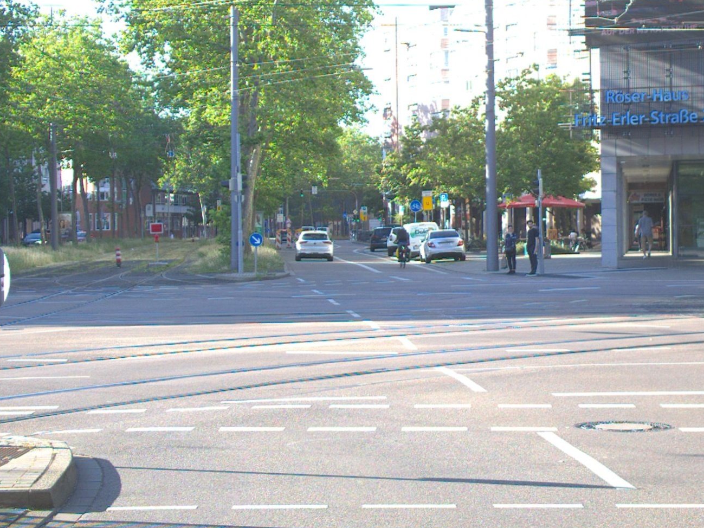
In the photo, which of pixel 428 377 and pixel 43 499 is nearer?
pixel 43 499

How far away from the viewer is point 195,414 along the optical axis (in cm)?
1573

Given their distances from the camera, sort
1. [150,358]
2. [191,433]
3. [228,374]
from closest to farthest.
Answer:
[191,433]
[228,374]
[150,358]

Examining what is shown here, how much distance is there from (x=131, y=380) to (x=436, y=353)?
15.7 feet

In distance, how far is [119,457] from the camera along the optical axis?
12.7 m

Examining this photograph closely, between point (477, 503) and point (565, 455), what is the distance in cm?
234

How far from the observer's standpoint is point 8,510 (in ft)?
33.4

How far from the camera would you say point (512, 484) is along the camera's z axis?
1129 centimetres

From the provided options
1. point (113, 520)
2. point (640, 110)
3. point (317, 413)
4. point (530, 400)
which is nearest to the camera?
point (113, 520)

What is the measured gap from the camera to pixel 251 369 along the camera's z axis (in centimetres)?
2099

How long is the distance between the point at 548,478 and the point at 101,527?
120 inches

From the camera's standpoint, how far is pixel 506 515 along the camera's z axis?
996 centimetres

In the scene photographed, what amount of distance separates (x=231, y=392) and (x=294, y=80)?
2412 inches

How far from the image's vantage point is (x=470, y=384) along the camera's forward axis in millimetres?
18328

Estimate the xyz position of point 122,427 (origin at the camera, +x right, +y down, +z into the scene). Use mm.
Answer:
(-1813, 1287, 14722)

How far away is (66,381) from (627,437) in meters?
7.65

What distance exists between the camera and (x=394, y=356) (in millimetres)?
22721

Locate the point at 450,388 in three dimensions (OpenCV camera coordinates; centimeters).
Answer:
(94, 119, 1786)

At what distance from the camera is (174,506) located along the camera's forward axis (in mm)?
10514

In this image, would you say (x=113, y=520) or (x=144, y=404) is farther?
(x=144, y=404)

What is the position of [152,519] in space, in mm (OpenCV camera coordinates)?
(-1068, 1357, 9973)

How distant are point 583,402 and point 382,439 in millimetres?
3327

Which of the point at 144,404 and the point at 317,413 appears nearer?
the point at 317,413
